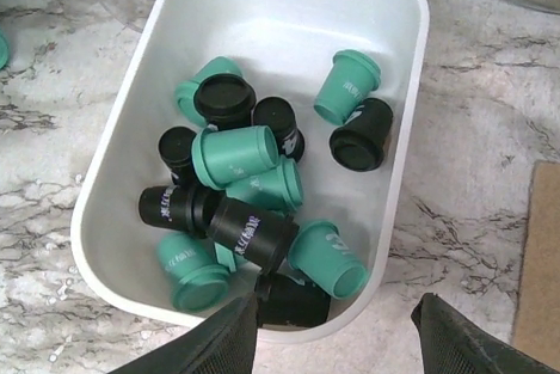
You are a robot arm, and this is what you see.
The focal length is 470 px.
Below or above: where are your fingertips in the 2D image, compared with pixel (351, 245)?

below

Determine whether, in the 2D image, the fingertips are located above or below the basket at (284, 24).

below

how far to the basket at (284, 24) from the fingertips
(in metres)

0.275 metres

